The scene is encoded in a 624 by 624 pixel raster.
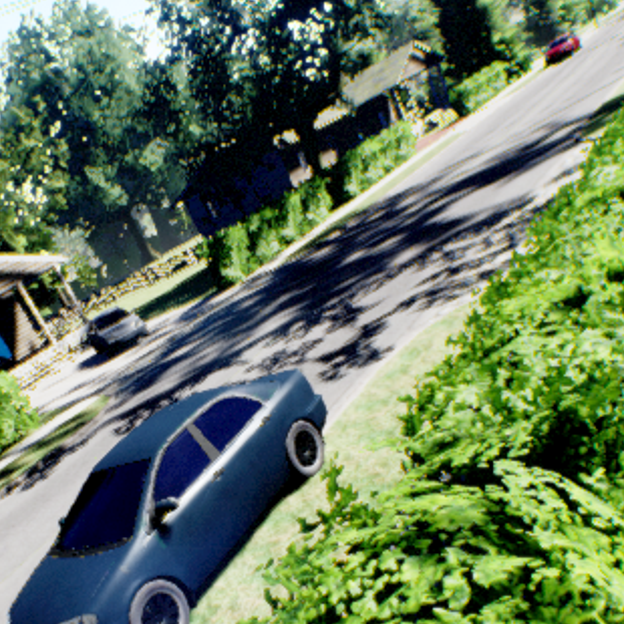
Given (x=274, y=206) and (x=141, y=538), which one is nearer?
(x=141, y=538)

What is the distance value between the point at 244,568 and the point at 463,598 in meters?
4.82

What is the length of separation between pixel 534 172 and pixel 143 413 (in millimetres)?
13308

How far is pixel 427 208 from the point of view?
2388 cm

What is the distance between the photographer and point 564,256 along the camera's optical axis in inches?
237

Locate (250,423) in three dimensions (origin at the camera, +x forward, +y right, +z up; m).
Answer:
(7.49, -0.73, -1.32)

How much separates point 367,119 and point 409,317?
52349mm

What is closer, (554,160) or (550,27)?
(554,160)

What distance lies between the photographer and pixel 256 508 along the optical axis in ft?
23.2

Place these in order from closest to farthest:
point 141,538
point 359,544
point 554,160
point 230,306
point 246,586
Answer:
point 359,544
point 141,538
point 246,586
point 554,160
point 230,306

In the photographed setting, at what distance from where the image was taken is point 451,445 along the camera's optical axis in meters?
3.56

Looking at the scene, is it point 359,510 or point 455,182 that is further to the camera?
point 455,182

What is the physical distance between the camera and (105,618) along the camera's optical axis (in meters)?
5.21

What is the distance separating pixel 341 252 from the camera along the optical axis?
23.6 m

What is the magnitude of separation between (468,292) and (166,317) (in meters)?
19.7

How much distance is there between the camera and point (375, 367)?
1087 centimetres

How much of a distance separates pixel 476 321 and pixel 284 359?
9.15 m

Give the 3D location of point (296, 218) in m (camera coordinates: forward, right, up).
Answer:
(32.89, -0.96, 4.24)

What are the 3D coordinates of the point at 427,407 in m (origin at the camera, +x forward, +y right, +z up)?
(4.07, 0.68, -0.61)

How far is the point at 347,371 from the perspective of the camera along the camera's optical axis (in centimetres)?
1156

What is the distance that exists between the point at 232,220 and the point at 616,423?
52.3 metres

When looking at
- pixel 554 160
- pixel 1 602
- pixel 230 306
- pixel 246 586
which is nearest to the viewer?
pixel 246 586

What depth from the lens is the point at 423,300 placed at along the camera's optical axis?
44.5ft
